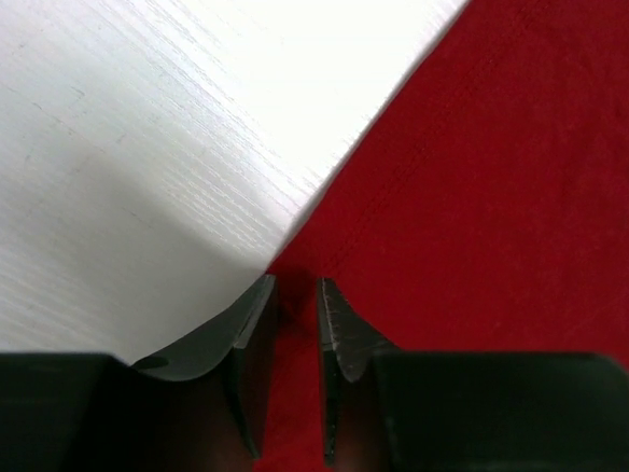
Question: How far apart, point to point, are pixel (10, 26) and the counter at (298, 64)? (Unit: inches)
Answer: Just about 3.3 in.

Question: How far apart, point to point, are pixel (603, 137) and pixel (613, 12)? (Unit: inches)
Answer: Just about 2.0 in.

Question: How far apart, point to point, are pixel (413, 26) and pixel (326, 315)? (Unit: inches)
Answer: Just about 4.2 in.

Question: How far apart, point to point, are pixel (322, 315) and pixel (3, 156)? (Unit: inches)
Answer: Just about 4.2 in.

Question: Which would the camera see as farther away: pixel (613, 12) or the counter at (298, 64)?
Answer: Pixel (613, 12) sits farther back.

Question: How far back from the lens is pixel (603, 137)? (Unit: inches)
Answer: About 7.4 in from the camera.

